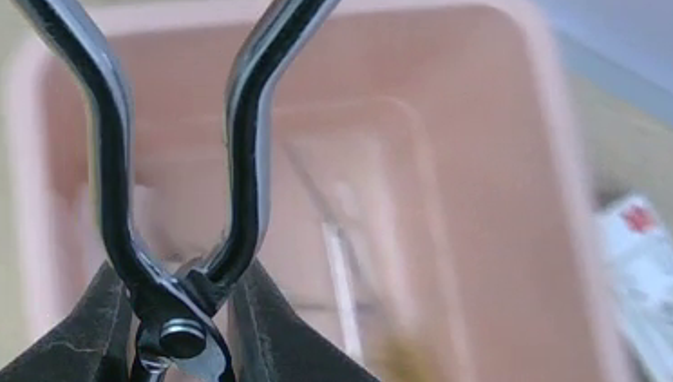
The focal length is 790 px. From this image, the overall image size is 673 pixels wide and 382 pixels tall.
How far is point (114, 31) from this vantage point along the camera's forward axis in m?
0.277

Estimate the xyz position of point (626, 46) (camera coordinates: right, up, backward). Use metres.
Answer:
(0.172, 0.088, -0.512)

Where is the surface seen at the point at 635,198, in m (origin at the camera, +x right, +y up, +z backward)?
(0.161, -0.004, -0.466)

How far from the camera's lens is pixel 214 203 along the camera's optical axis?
1.378 feet

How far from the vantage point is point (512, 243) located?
0.356 meters

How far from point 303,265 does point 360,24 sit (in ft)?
0.504

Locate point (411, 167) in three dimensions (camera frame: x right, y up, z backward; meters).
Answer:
(0.037, 0.012, -0.423)

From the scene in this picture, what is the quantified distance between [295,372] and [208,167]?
1.121 ft

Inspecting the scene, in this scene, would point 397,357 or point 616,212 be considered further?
point 616,212

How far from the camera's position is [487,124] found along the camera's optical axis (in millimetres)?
358

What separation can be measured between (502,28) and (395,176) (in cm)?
12.1

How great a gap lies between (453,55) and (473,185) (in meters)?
0.064

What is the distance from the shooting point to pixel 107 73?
0.282ft

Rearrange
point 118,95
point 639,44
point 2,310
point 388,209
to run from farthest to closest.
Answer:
point 639,44 > point 388,209 > point 2,310 > point 118,95

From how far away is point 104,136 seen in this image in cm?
8.9

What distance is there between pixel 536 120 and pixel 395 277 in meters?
0.131

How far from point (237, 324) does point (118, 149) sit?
3.0 cm

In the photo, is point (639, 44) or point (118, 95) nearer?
point (118, 95)

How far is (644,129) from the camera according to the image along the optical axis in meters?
0.519

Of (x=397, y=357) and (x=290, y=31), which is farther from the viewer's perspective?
(x=397, y=357)

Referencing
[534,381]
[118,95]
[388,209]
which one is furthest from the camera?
[388,209]

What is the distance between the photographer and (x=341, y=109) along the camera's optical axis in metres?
0.415

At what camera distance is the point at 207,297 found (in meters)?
0.106
